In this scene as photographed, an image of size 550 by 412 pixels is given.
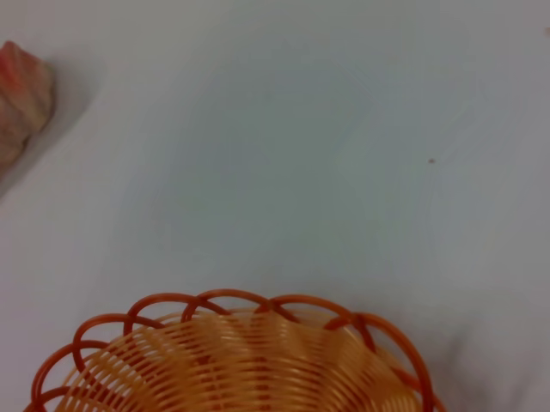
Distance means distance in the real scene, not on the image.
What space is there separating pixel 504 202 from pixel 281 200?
0.101 meters

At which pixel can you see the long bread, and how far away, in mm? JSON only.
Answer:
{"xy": [21, 95], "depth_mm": 308}

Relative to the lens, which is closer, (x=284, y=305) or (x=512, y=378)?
(x=512, y=378)

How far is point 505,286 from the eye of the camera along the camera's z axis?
0.694 ft

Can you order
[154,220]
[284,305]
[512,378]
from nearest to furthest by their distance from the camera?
[512,378] → [284,305] → [154,220]

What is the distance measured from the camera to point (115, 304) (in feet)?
0.889

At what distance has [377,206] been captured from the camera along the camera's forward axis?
24.1 cm

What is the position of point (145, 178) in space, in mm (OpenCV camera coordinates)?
(-75, -16, 291)

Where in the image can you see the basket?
[233, 361]

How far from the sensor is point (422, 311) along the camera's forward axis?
0.219m

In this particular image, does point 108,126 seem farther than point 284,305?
Yes

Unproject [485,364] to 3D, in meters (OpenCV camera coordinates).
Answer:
(0.080, 0.062, 0.205)

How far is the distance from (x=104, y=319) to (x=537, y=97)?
23.3 cm

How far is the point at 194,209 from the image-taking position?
0.896ft

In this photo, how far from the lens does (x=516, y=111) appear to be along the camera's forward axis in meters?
0.233

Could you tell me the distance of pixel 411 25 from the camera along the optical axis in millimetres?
265

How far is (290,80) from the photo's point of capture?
0.916ft

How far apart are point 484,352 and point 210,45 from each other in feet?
0.716

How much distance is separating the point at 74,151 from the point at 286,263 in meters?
0.156
